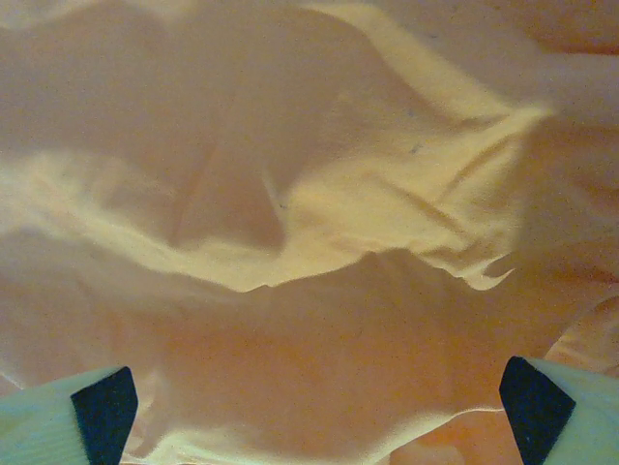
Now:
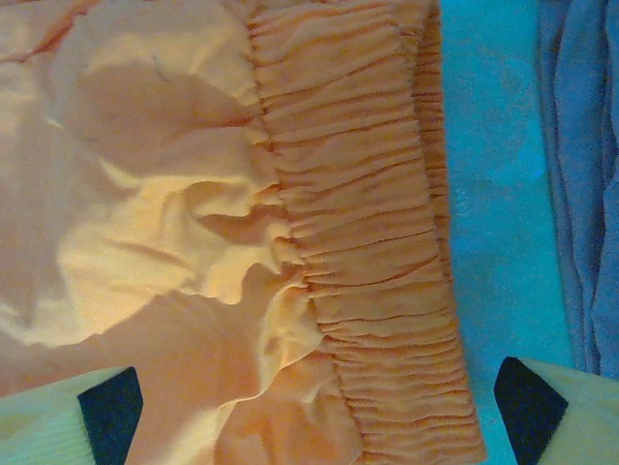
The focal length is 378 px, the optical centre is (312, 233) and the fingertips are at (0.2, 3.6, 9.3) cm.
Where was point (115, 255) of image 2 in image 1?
[381, 203]
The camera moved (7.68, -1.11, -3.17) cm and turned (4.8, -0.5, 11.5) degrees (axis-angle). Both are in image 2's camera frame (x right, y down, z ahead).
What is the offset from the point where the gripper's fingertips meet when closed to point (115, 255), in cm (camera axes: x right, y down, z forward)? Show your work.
Match in image 1: (381, 203)
Lens distortion: small
Corrected for the turn = (381, 203) rotated by (-4.8, 0.5, -11.5) degrees = (380, 221)
Shift in x = 380 − 115 = 265 px
Pixels from centre = 380 − 312 = 68 px
Depth = (focal length × move right − pixels from centre × move ahead) ÷ shift = (378 × 7.68 − 68 × (-3.17)) ÷ 265 = (2903.04 − (-215.56)) ÷ 265 = 3118.6 ÷ 265 = 11.8 cm
Right of the camera = (x − centre x) × depth ÷ focal length = (115 − 312) × 11.8 ÷ 378 = -6.1 cm
Down from the camera = (y − centre y) × depth ÷ focal length = (255 − 233) × 11.8 ÷ 378 = 0.7 cm
Offset = (right, down, depth) − fingertips = (-6.1, 0.7, 11.8) − (0.2, 3.6, 9.3) = (-6.3, -2.9, 2.5) cm
If I closed now, would that point be between the fingertips? no
